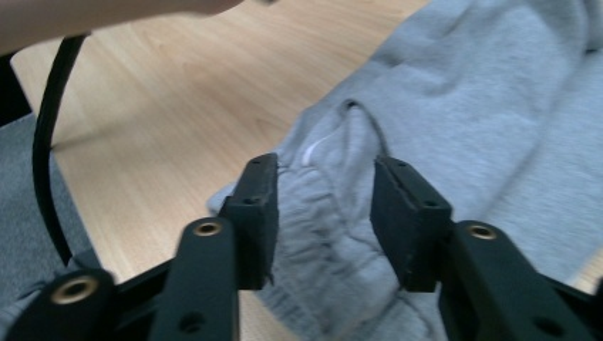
From the lens, the spot at pixel (164, 98) is about 280 millimetres away.
The camera is separated from the spot at pixel (497, 108) by 193 millimetres.
From the spot at pixel (471, 44) to the spot at pixel (31, 213) it is 1283 millimetres.
The spot at pixel (39, 253) and the spot at pixel (206, 23) differ in depth, and the closer of them is the spot at pixel (206, 23).
Of the spot at pixel (31, 213) and the spot at pixel (152, 179), nearest the camera position is the spot at pixel (152, 179).
